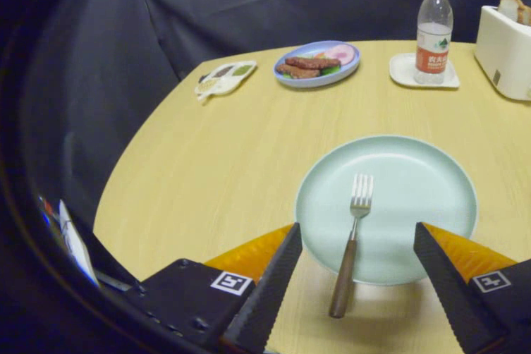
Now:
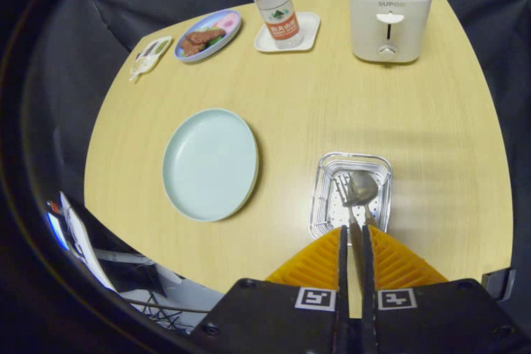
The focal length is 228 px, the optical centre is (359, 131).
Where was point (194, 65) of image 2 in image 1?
[306, 92]
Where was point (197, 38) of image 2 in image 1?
[310, 62]
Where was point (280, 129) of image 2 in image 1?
[469, 161]
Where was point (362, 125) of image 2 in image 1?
out of view
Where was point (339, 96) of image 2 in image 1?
[509, 129]
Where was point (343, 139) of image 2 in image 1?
[530, 166]
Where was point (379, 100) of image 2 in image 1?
out of view
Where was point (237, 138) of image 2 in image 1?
[424, 171]
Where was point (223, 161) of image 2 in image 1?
[407, 200]
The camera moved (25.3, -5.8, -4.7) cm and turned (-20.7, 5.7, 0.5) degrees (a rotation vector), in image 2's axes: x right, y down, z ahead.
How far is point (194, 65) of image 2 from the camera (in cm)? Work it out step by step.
Match in image 1: (306, 92)
Lens distortion: too large to triangulate
Depth by eye ~ 42.7 cm
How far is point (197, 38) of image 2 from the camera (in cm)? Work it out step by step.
Match in image 1: (310, 62)
Lens distortion: too large to triangulate
Depth by eye ~ 41.5 cm
